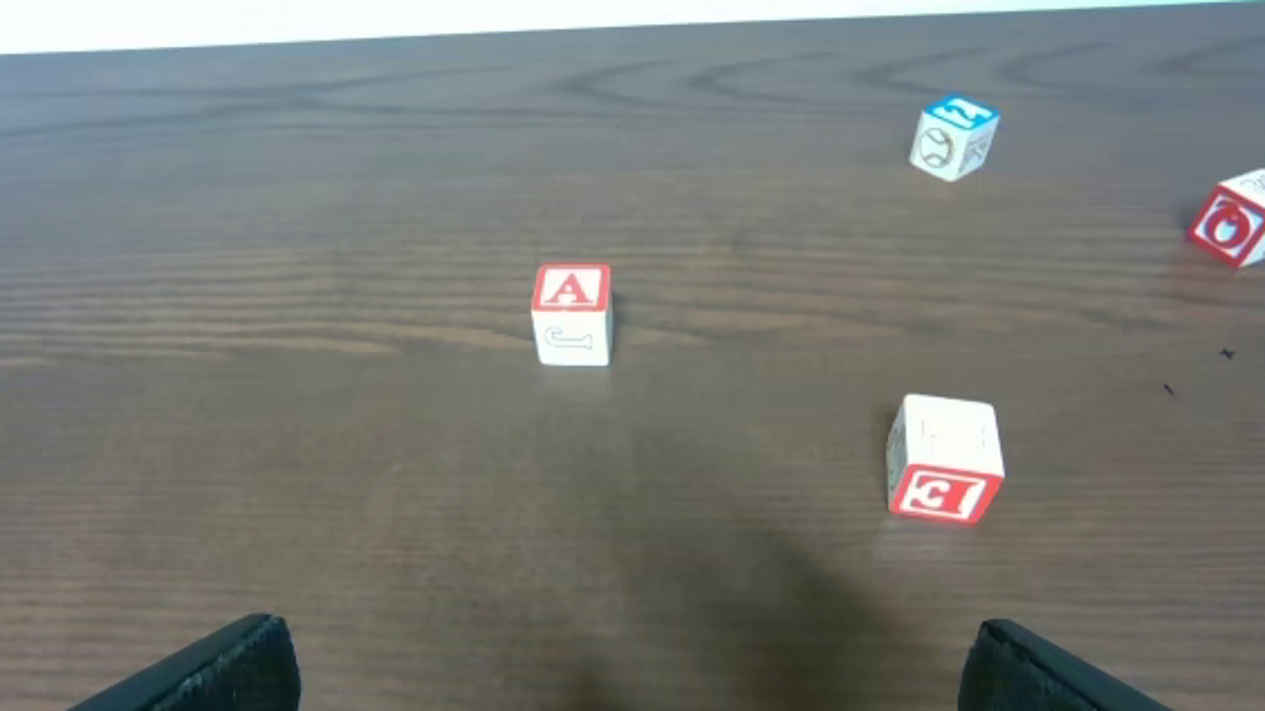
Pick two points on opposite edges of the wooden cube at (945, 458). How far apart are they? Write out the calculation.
Actual size ≈ 4.0 cm
Edges: (938, 518), (953, 400)
Size in the image = √((953 − 938)² + (518 − 400)²) = 119 px
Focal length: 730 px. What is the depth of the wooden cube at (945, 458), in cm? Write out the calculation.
Distance from the camera = focal length × actual size ÷ size in the image = 730 × 4.0 ÷ 119 = 24.5 cm
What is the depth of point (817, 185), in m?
0.396
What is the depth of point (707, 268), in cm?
35.0
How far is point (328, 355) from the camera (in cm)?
32.0
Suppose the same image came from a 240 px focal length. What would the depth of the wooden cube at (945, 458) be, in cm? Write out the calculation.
Distance from the camera = focal length × actual size ÷ size in the image = 240 × 4.0 ÷ 119 = 8.1 cm
